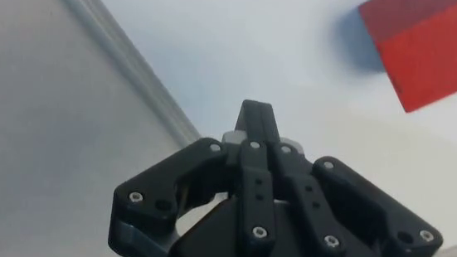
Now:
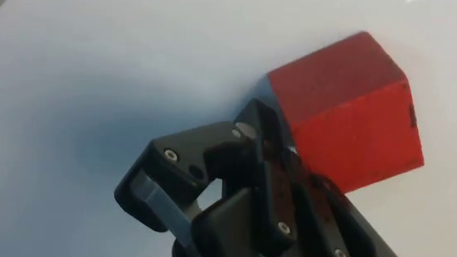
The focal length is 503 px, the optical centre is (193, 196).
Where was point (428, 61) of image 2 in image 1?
out of view
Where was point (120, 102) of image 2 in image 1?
out of view
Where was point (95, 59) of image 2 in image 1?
out of view
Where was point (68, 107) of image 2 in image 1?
out of view
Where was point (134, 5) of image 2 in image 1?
out of view
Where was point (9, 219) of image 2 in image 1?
out of view
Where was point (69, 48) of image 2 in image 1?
out of view
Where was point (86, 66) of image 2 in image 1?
out of view
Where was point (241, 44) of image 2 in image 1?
out of view
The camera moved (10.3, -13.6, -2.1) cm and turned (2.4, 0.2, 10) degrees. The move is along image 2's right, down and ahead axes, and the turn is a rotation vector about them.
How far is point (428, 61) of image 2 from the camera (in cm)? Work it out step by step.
Same point in image 1: out of view, so can't triangulate
Estimated depth ≈ 25.3 cm
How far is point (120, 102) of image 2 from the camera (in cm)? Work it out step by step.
Same point in image 1: out of view, so can't triangulate
Estimated depth ≈ 25.4 cm
